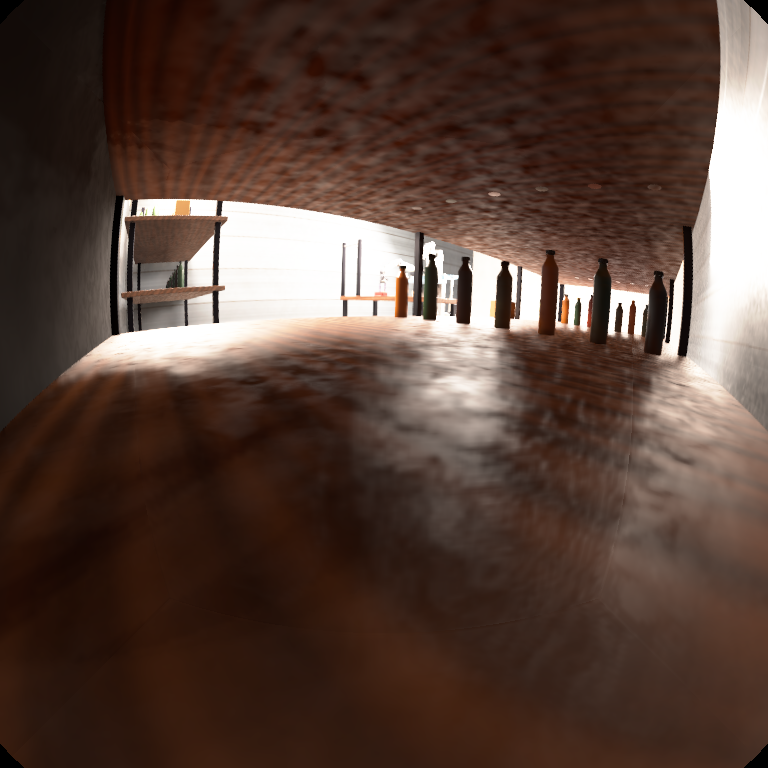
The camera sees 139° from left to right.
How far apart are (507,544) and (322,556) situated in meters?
0.05

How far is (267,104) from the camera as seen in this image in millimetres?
398

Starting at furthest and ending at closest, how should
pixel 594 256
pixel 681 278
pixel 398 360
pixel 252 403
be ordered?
pixel 681 278
pixel 594 256
pixel 398 360
pixel 252 403

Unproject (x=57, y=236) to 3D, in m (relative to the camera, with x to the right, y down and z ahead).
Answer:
(-0.413, -0.186, 0.214)

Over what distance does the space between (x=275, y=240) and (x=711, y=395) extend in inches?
227.24

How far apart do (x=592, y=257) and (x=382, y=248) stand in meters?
5.58

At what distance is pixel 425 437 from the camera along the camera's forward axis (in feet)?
0.52

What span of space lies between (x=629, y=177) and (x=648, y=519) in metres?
0.88

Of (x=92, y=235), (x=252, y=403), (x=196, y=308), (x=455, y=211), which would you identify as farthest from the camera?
(x=196, y=308)

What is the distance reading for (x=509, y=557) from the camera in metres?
0.08

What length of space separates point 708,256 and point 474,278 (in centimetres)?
700.7

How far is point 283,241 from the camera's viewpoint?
16.449ft

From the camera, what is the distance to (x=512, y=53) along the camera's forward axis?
24.3 centimetres

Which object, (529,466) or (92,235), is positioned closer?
(529,466)

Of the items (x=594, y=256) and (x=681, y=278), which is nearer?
(x=594, y=256)

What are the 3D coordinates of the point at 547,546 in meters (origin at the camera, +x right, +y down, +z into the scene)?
(0.050, 0.049, 0.079)

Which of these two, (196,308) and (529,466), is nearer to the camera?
(529,466)

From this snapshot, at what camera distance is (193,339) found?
1.835 feet

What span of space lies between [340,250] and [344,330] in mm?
5739

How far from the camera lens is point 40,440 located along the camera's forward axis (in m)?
0.11

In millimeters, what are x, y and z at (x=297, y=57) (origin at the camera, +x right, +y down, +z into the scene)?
(-128, -484, 278)

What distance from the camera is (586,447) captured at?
144mm

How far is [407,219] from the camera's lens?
130.4cm
